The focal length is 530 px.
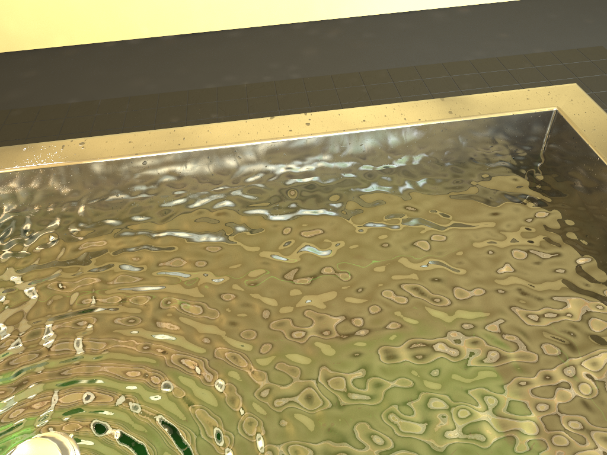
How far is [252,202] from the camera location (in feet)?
3.80

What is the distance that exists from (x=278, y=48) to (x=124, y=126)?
1.08 metres

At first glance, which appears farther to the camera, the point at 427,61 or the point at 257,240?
the point at 427,61

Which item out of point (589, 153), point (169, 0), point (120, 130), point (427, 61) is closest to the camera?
point (589, 153)

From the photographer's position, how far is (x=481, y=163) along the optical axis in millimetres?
1220

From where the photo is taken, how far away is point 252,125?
118 cm

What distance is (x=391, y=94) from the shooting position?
269cm

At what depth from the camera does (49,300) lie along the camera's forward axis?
3.24ft

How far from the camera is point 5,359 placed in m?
0.89

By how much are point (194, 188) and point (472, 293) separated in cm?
64

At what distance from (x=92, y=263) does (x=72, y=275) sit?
0.14ft

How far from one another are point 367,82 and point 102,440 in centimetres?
235

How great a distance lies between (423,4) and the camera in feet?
11.2

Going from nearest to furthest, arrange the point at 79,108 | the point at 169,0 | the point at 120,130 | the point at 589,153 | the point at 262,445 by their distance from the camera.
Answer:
the point at 262,445 → the point at 589,153 → the point at 120,130 → the point at 79,108 → the point at 169,0

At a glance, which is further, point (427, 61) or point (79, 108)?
point (427, 61)

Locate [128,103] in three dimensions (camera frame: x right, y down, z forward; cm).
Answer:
(-92, -61, 276)

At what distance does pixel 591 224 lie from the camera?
3.46 ft

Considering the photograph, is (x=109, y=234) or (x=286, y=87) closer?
(x=109, y=234)

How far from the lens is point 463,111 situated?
1.18 metres

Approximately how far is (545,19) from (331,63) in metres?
1.41

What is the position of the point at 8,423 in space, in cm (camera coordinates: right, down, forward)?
(-46, 32, 82)

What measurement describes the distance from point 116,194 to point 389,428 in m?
0.77

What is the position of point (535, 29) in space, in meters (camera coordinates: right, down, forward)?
(1.39, -1.14, 3.15)
